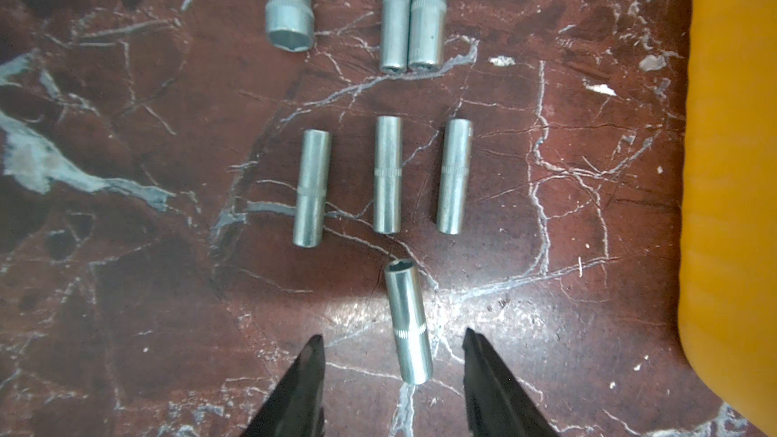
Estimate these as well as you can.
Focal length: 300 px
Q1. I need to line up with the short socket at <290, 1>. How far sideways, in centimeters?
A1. 3.9 to the left

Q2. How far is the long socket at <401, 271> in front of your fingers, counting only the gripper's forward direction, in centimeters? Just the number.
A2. 3.4

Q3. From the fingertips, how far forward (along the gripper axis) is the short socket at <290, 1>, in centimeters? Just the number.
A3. 6.6

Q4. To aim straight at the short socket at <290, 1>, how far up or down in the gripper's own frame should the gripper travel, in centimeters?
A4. 9.1 up

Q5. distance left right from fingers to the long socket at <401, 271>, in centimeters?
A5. 0.2 to the right

